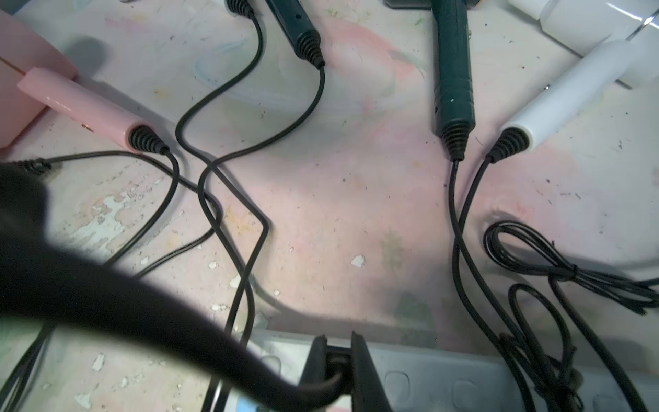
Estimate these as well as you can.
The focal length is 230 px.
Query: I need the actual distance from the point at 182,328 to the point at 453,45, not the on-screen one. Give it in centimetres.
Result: 29.3 cm.
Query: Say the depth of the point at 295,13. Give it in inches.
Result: 9.8 in.
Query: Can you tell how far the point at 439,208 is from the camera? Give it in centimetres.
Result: 21.4 cm.
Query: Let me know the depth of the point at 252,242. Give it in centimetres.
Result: 21.0 cm.
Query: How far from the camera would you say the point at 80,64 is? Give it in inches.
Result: 11.3 in.
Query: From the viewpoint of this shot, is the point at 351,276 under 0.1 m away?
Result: No.
